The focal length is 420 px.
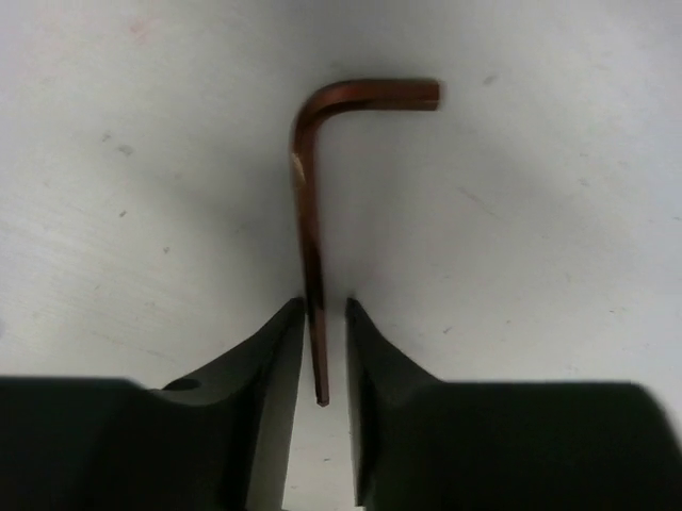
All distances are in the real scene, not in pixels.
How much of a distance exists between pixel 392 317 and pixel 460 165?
64 millimetres

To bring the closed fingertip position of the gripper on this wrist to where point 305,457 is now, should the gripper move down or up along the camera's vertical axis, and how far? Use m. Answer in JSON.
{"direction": "down", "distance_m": 0.099}

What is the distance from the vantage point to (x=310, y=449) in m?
0.24

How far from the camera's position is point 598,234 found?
12.0 cm

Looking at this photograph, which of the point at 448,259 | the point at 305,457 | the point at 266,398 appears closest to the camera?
the point at 266,398

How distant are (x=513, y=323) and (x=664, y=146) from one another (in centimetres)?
7.3

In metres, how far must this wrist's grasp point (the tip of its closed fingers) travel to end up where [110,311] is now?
0.08

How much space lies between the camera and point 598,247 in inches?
4.89

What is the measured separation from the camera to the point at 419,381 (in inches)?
3.05

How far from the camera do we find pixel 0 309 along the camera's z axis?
0.503 feet

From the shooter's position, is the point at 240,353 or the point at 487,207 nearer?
the point at 240,353

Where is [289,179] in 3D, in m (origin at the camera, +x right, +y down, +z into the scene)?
(-0.014, -0.022, 0.110)

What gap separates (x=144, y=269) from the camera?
136mm

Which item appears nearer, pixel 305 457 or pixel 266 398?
pixel 266 398

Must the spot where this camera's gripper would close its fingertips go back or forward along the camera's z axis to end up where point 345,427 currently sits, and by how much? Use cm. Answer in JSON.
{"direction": "forward", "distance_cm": 6.5}

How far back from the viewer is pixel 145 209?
11.9cm

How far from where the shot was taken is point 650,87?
91 millimetres

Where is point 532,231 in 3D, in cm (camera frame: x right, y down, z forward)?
(5.5, -0.9, 12.1)

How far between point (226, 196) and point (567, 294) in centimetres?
11.4

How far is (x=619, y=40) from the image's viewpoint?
85mm

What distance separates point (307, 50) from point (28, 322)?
150 mm

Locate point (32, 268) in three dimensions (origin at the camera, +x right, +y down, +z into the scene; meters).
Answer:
(-0.103, 0.002, 0.138)

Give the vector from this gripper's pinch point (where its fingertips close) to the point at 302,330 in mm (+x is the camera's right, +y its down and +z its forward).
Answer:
(-8, 8, 3)

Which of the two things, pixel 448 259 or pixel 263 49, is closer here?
pixel 263 49

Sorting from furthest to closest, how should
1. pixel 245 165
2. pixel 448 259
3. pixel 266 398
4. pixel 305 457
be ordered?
pixel 305 457
pixel 448 259
pixel 245 165
pixel 266 398

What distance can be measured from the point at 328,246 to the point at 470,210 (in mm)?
42
